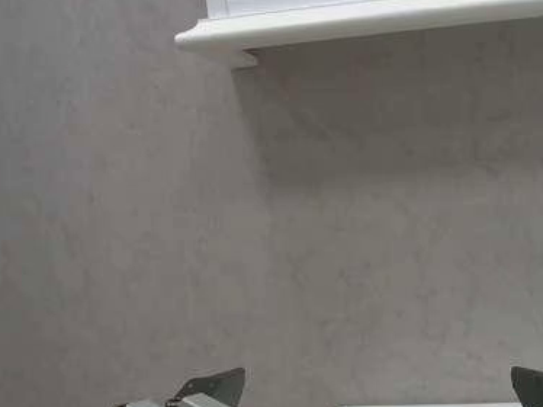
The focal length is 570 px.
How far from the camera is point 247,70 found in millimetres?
592

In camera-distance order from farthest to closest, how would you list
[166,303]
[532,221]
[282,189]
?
[166,303] → [282,189] → [532,221]

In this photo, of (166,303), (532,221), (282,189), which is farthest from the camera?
(166,303)

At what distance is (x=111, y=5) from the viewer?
2.049ft

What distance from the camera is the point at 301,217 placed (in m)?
0.593

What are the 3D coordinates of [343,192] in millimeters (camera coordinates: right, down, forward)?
(73, -11, 578)

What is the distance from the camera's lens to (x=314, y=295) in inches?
23.56

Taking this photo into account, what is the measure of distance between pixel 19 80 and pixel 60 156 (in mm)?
90

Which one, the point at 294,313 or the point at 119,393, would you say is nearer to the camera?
the point at 294,313

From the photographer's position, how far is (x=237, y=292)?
2.038 ft

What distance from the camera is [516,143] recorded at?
528 mm

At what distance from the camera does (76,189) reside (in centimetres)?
65.8

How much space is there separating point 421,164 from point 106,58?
345mm

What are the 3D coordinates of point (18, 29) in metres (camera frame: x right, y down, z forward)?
(-0.265, -0.182, 0.656)

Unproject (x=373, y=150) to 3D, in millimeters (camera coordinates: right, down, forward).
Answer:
(102, -53, 566)

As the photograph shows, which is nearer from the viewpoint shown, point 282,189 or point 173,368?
point 282,189

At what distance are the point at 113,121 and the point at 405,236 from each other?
13.01 inches

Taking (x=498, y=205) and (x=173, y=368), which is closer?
(x=498, y=205)

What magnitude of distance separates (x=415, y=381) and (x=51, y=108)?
0.488 metres

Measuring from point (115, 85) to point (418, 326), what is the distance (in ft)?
1.331

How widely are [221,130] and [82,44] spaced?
0.174m

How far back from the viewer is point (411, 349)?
0.576 meters

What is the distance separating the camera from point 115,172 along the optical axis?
2.110 feet
